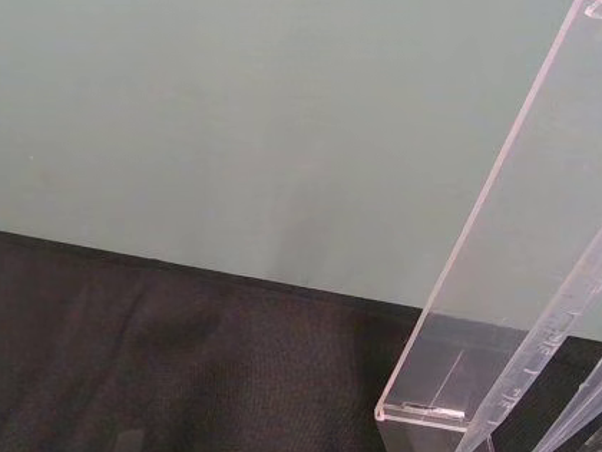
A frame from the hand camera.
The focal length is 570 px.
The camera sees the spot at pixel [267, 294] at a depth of 290 millimeters.
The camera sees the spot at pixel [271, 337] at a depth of 269 millimeters.
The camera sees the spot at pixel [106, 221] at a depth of 655 millimeters.
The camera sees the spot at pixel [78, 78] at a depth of 535 millimeters.
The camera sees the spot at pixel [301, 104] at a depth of 544 millimeters.
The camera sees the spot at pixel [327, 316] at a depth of 289 millimeters.
